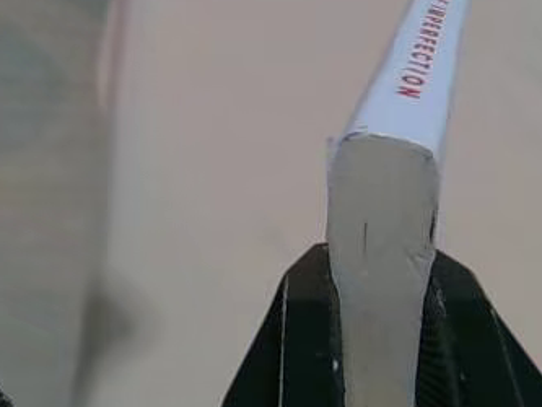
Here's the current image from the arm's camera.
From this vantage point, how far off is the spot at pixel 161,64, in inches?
19.4

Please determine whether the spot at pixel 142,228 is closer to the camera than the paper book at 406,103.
No

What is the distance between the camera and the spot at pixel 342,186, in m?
0.084

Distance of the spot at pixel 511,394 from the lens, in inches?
2.7

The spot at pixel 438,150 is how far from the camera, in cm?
8.4

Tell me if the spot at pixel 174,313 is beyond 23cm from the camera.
Yes

